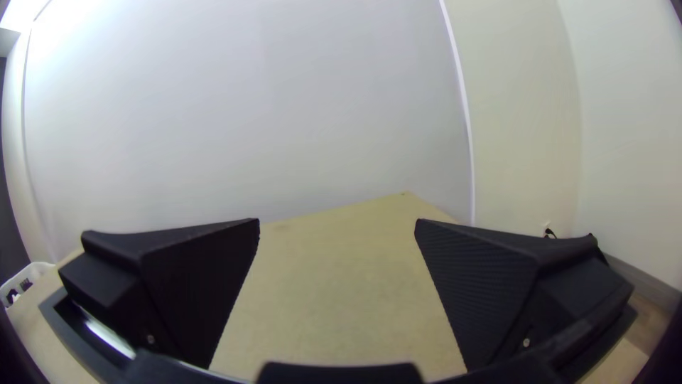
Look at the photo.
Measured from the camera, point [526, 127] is 27.9 inches away.
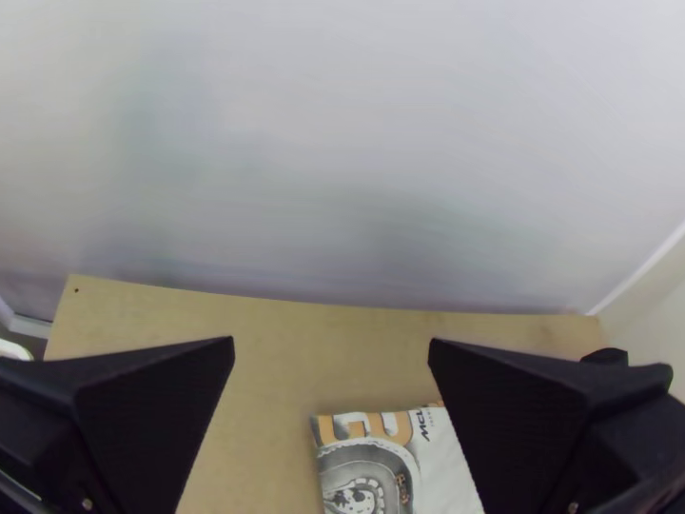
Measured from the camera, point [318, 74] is 11.4 inches away.
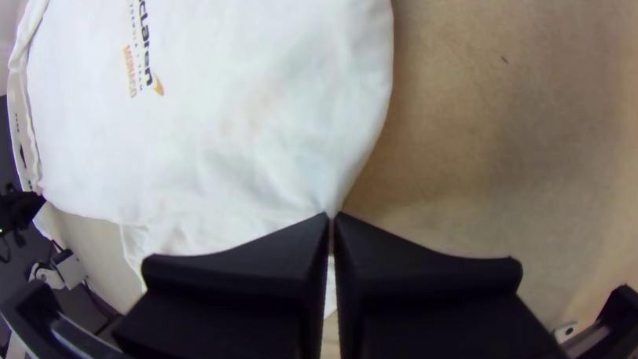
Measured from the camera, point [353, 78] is 3.7 inches away.
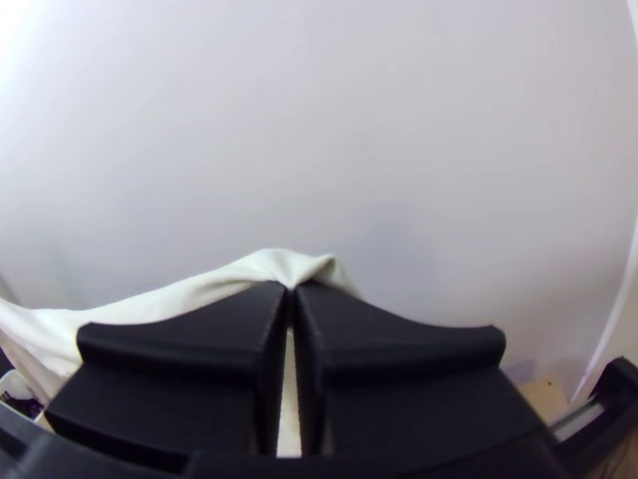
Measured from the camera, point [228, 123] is 14.2 inches away.
